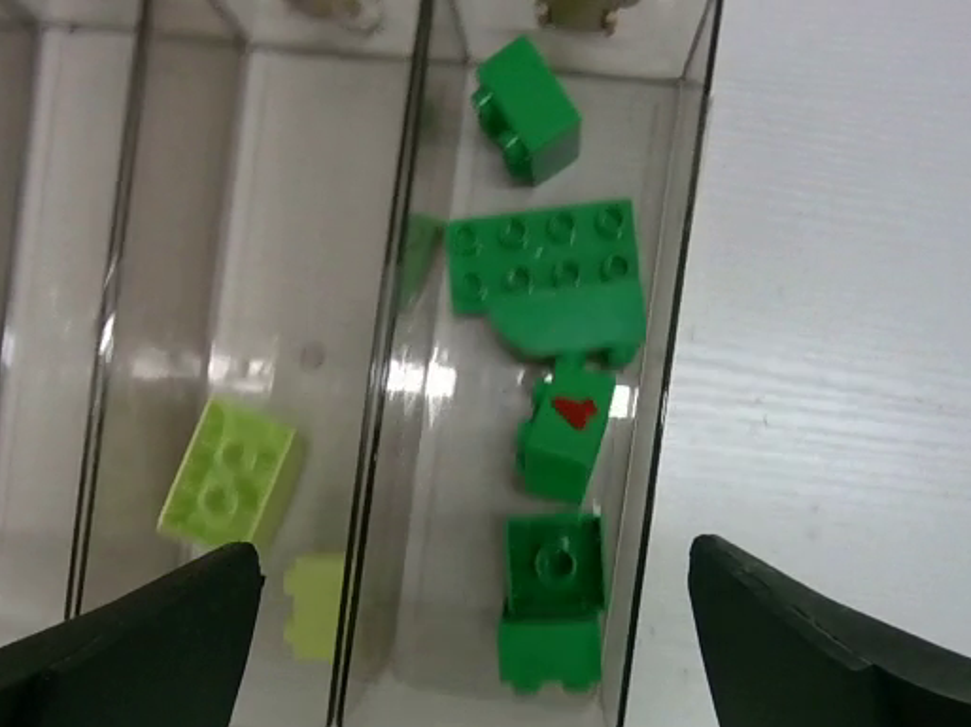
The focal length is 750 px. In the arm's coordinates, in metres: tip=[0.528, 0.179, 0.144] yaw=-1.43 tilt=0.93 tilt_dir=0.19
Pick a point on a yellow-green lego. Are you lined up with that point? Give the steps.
Yellow-green lego: at (316, 574)
Going straight down, the gripper lands at: (505, 532)
Error right in the image ≈ -0.058 m
Error up in the image ≈ -0.012 m
Image right, in the arm's axes = (cos(yaw), sin(yaw)) = (cos(-1.43), sin(-1.43)) = (0.140, -0.990)
Image up, in the arm's axes = (-sin(yaw), cos(yaw)) = (0.990, 0.140)
Move = error right × image right + error up × image up = -0.058 × (0.140, -0.990) + (-0.012) × (0.990, 0.140) = (-0.020, 0.056) m
New position = tip + move = (0.528, 0.179) + (-0.020, 0.056) = (0.508, 0.235) m
Distance to move = √((-0.020)² + 0.056²) = 0.059 m
Lined up (within 0.02 m)? 0.059 ≥ 0.02, so no
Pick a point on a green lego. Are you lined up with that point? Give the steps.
Green lego: at (526, 112)
Going straight down, the gripper lands at: (505, 532)
Error right in the image ≈ 0.009 m
Error up in the image ≈ 0.129 m
Image right, in the arm's axes = (cos(yaw), sin(yaw)) = (cos(-1.43), sin(-1.43)) = (0.140, -0.990)
Image up, in the arm's axes = (-sin(yaw), cos(yaw)) = (0.990, 0.140)
Move = error right × image right + error up × image up = 0.009 × (0.140, -0.990) + 0.129 × (0.990, 0.140) = (0.129, 0.009) m
New position = tip + move = (0.528, 0.179) + (0.129, 0.009) = (0.657, 0.188) m
Distance to move = √(0.129² + 0.009²) = 0.129 m
Lined up (within 0.02 m)? 0.129 ≥ 0.02, so no
